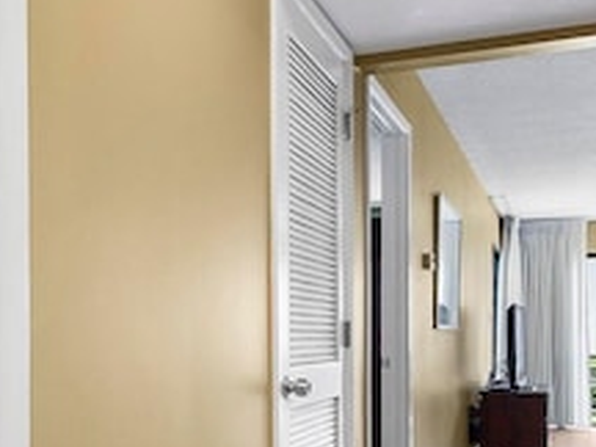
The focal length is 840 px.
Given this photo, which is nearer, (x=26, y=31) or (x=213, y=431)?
(x=26, y=31)

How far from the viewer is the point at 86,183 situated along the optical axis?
4.60 feet

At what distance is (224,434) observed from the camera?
1884 mm

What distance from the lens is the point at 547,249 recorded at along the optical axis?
9.73m

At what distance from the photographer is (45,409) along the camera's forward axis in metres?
1.24

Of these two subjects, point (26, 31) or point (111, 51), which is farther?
point (111, 51)

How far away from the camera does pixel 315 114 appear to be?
273cm

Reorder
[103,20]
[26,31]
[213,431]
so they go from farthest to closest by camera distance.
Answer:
[213,431] → [103,20] → [26,31]

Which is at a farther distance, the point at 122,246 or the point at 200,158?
the point at 200,158

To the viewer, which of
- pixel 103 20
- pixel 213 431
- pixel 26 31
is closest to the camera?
pixel 26 31

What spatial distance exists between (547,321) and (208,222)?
8293 mm

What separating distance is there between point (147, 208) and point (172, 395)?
38cm

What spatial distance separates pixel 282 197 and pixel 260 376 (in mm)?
497

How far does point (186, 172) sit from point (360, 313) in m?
1.50

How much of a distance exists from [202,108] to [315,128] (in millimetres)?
890

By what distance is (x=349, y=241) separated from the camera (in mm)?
3019

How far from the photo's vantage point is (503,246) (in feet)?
30.7

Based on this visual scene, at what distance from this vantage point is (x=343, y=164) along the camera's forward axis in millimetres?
2974

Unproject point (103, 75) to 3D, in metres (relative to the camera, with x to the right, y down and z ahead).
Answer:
(-0.34, -0.26, 1.48)

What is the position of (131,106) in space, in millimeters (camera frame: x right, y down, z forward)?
(-314, -215, 1566)

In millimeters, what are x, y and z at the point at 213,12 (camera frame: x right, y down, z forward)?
(-198, -479, 1959)

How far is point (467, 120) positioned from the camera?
203 inches

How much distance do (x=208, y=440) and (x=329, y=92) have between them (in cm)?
147
